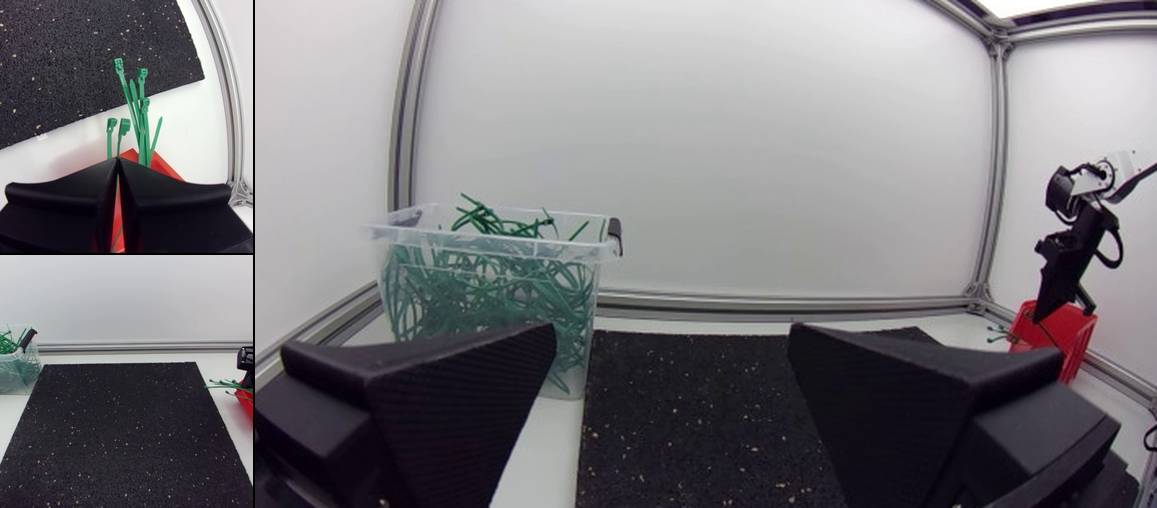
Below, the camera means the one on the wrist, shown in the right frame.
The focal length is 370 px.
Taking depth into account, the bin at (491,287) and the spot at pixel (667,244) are 36.0 cm apart.
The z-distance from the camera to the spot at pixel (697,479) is 26.2 cm.
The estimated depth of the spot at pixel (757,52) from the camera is 58.4 cm.
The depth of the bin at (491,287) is 30.2 cm.
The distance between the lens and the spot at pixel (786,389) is 41.7 cm.
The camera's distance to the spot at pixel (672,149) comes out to 59.5 cm.
